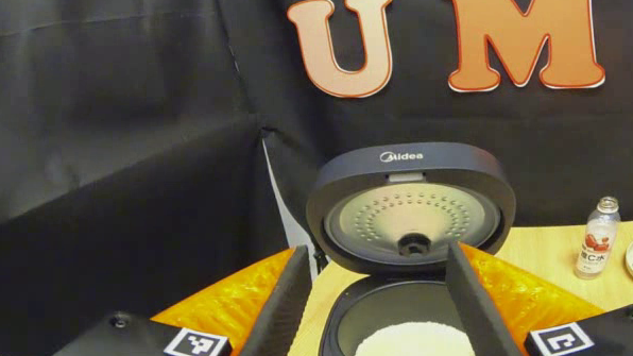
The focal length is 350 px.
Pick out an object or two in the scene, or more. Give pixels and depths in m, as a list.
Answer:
- small bottle (598,238): 0.441 m
- rice cooker (408,350): 0.450 m

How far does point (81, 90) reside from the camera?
1.993ft

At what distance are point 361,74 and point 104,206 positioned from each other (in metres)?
0.74

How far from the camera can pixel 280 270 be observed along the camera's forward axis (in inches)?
5.30

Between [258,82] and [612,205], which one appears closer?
[612,205]

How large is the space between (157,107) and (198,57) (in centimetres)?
24.2

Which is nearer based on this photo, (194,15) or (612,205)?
(612,205)

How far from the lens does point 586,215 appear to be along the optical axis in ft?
2.12

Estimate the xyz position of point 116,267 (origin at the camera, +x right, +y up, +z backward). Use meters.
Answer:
(-0.488, -0.272, -0.703)

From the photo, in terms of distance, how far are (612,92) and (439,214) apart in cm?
54.8

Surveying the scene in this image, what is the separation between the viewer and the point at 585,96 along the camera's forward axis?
0.55 m

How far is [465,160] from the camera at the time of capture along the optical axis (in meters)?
0.28

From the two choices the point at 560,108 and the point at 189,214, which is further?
the point at 189,214

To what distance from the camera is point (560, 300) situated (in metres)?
0.08

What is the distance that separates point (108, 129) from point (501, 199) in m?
0.78

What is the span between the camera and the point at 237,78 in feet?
3.50

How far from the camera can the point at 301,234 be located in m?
1.38

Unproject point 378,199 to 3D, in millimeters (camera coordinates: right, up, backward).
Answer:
(68, -28, -372)
